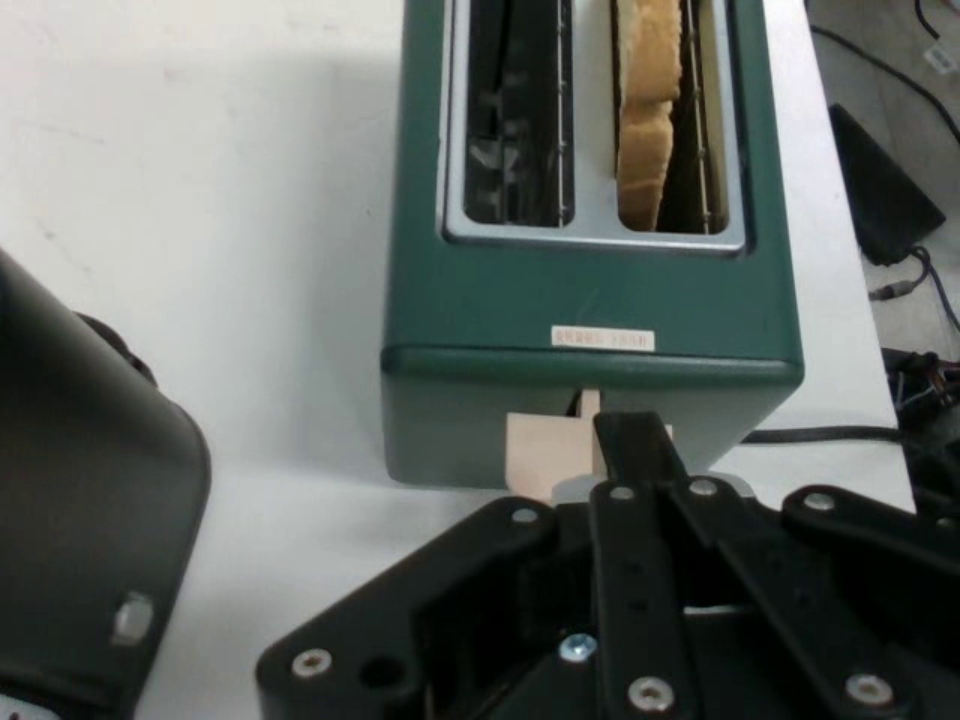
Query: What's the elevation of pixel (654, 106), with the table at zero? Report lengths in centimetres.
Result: Measured up from the table, pixel (654, 106) is at 19 centimeters.
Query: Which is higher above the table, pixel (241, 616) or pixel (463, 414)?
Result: The one that's higher is pixel (463, 414).
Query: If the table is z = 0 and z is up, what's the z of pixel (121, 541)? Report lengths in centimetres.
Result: Pixel (121, 541) is 8 centimeters above the table.
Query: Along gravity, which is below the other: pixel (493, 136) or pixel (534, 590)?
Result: The one that's lower is pixel (493, 136).
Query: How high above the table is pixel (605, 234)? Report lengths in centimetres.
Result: Relative to the table, the height of pixel (605, 234) is 16 centimeters.
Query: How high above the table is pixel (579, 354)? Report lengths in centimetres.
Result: Relative to the table, the height of pixel (579, 354) is 16 centimeters.
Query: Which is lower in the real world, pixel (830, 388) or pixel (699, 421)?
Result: Of pixel (830, 388) and pixel (699, 421), pixel (830, 388) is lower.
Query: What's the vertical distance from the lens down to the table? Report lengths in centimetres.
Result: The camera is 40 centimeters above the table.
